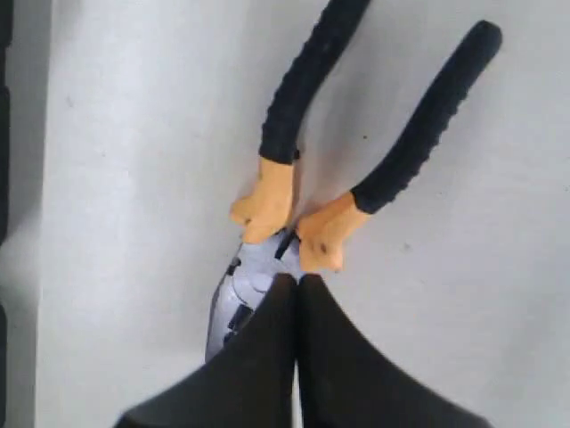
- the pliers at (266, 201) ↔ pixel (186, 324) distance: 6.7 centimeters
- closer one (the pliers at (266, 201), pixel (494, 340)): the pliers at (266, 201)
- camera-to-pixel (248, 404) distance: 5.8 centimeters
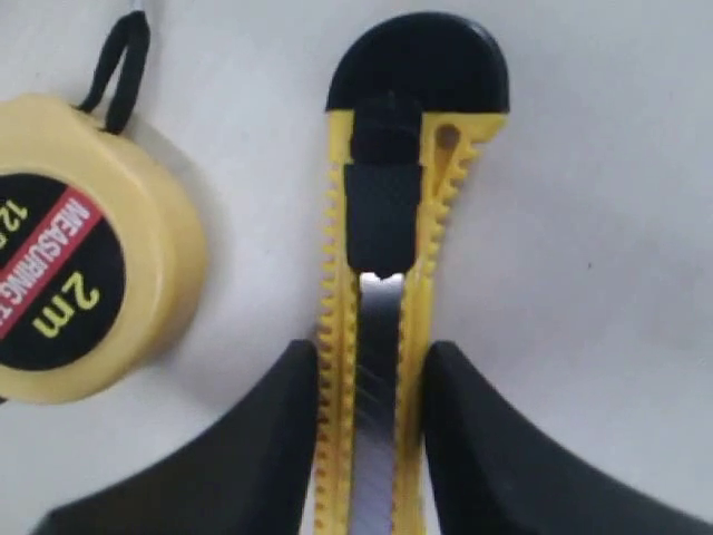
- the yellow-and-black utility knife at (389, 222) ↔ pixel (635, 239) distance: 5.6 centimeters
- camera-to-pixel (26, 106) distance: 11.2 centimeters
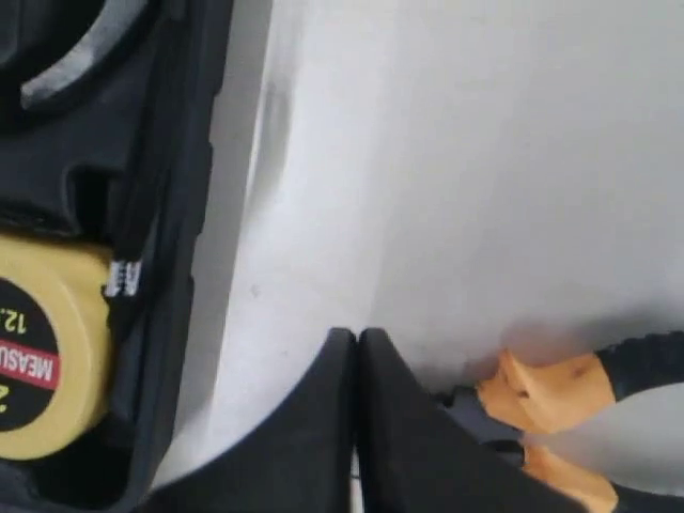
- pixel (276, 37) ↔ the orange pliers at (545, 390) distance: 11.8 centimeters
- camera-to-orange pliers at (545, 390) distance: 13.5 centimeters
